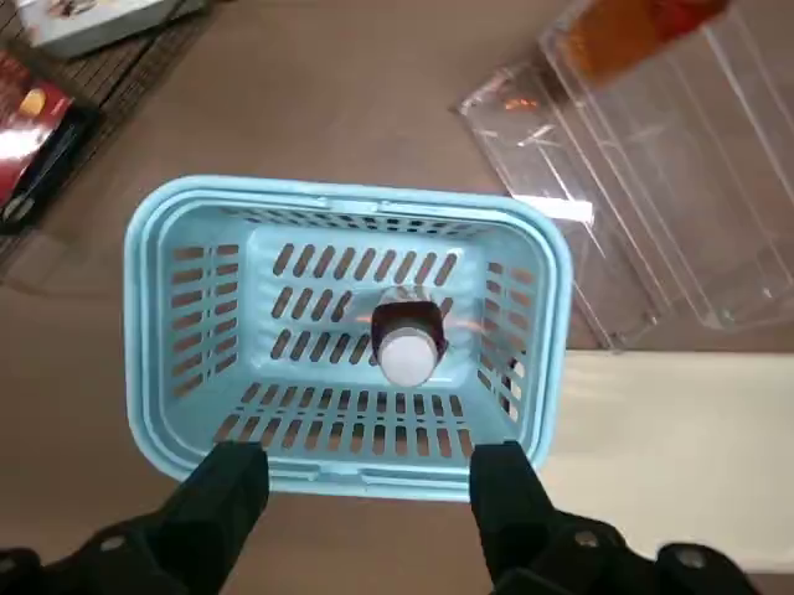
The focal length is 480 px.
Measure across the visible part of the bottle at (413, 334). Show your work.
Real size ≈ 5.8 cm
Edges: (373, 342), (442, 330)
Size in pixels = √((442 − 373)² + (342 − 330)²) = 70 px
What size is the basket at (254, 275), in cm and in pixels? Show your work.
Real size ≈ 31.9 cm
Edges: (126, 324), (563, 355)
Size in pixels = √((563 − 126)² + (355 − 324)²) = 438 px
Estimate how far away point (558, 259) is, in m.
0.343
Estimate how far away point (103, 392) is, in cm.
53.9
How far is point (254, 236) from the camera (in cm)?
50.7
